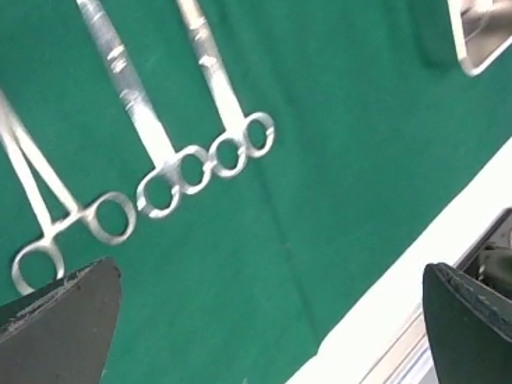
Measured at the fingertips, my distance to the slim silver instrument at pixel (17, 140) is 17.4 centimetres.
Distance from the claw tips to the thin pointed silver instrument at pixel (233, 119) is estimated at 21.8 centimetres.
